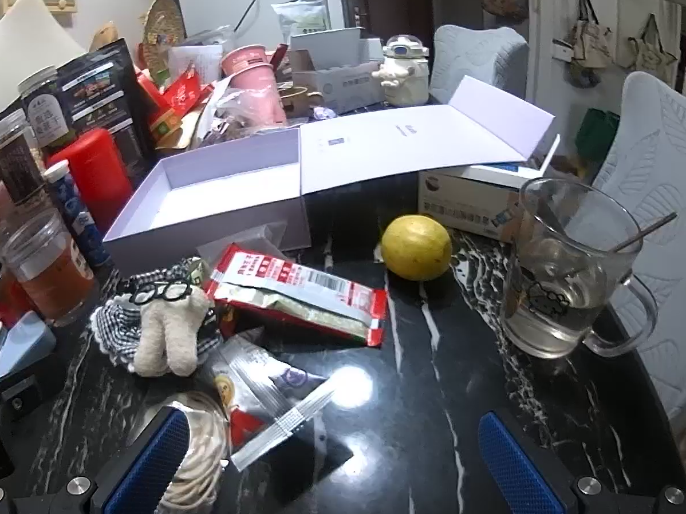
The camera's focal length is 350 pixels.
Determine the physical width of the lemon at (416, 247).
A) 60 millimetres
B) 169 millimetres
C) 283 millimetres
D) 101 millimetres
A
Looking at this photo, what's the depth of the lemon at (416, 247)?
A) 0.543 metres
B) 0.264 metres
B
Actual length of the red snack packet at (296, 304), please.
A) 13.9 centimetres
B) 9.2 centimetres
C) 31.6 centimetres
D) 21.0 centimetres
A
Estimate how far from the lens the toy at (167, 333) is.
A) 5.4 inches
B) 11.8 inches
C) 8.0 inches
C
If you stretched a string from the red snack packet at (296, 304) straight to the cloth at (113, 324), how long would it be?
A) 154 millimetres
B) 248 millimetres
A
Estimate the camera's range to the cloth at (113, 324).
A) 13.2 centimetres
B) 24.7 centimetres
B
